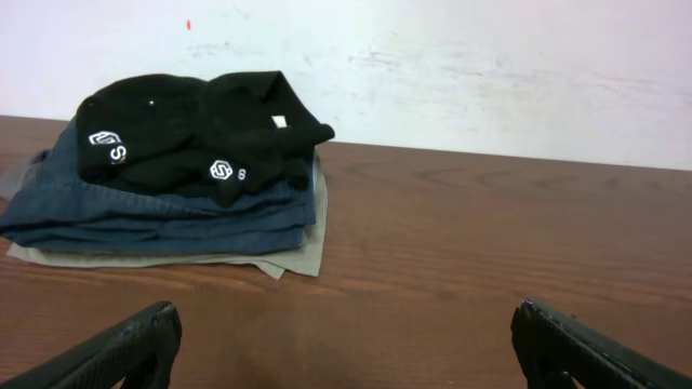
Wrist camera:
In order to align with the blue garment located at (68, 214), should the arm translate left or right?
left
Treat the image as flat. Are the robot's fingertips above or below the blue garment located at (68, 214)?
below
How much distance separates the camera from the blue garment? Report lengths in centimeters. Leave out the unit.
28.2
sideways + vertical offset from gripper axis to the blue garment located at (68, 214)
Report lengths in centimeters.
left: 22.7, then down: 6.6
